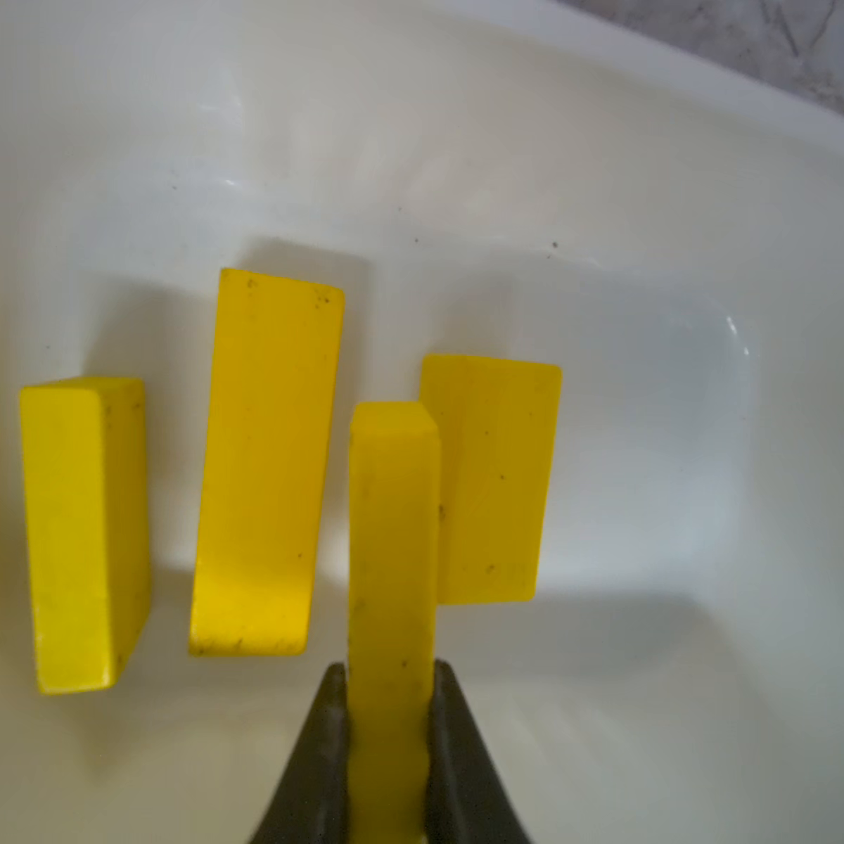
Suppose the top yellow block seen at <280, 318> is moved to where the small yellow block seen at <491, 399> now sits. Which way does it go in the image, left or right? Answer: right
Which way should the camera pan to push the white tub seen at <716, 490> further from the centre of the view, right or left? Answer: left
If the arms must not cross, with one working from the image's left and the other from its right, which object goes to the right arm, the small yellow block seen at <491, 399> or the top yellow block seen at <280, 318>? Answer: the small yellow block
